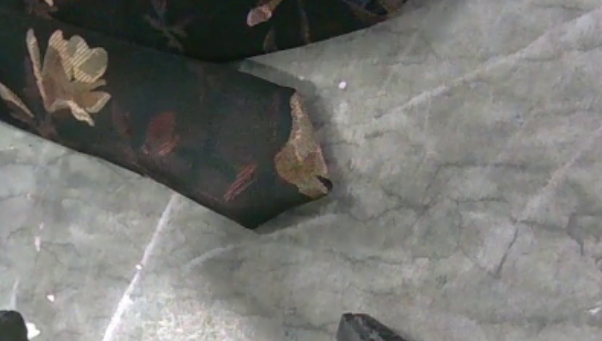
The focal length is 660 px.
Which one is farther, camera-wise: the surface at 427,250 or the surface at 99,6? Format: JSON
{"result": "surface at 99,6"}

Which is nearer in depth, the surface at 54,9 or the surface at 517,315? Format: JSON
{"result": "surface at 517,315"}

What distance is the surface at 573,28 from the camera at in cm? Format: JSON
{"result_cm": 14.2}

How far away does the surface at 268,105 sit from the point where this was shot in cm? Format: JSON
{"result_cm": 15.9}

